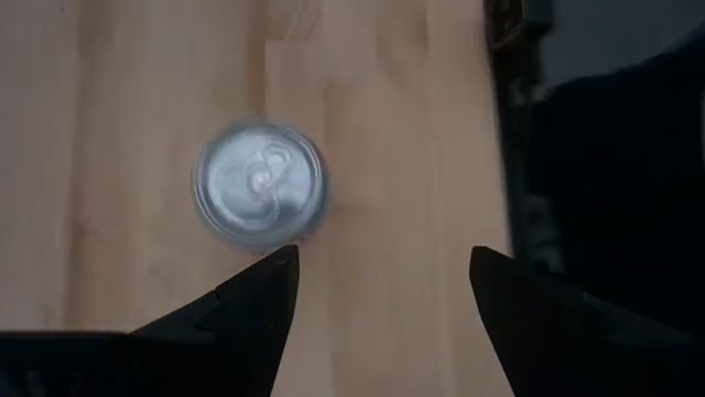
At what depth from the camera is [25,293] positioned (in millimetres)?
241

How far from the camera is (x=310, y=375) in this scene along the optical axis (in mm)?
260

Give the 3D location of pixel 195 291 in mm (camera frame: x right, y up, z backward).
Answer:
(-115, -65, -256)

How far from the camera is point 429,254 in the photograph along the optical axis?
11.21 inches

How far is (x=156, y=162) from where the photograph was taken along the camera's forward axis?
264 millimetres

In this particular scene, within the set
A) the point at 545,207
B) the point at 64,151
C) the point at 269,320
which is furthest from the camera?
the point at 545,207

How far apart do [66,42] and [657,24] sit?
0.508m

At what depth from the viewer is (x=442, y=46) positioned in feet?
1.018

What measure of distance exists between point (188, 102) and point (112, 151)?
66mm

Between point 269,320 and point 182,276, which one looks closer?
point 269,320

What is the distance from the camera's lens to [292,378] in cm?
25.8

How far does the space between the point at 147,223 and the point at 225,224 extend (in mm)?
146

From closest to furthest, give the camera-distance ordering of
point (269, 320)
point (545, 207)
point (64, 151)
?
point (269, 320) < point (64, 151) < point (545, 207)

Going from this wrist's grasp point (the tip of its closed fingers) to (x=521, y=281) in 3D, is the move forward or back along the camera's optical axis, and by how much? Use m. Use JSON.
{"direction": "back", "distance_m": 0.029}

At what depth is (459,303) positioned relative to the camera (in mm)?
283

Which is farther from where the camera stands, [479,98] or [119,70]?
[479,98]

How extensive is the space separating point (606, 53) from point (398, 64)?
0.637 feet

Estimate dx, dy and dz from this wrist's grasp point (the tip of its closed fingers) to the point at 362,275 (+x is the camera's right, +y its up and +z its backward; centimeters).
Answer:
(-0.4, -3.7, -16.6)

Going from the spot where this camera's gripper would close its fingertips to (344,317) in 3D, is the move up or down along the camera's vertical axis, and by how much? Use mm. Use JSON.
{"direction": "down", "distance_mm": 68}

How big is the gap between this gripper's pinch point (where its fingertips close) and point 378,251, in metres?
0.171

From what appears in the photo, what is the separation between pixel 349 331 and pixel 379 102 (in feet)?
0.602

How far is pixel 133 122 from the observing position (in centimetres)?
26.6

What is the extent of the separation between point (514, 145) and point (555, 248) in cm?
9.3

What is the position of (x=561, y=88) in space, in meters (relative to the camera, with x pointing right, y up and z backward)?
(0.182, 0.100, -0.312)

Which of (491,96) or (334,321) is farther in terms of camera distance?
(491,96)

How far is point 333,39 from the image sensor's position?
297 millimetres

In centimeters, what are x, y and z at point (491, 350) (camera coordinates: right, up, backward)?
(10.9, -11.8, -28.2)
